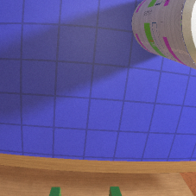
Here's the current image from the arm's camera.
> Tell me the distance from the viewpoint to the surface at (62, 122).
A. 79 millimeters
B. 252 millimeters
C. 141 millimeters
B.
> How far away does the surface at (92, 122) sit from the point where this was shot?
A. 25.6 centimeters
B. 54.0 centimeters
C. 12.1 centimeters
A.
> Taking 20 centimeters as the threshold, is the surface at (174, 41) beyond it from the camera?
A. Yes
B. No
B.
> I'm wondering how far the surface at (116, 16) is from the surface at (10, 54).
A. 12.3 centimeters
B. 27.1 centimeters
A.
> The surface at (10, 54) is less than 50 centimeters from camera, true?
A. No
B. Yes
B.
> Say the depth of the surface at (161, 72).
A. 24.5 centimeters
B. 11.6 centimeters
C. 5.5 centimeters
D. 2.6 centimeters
A.
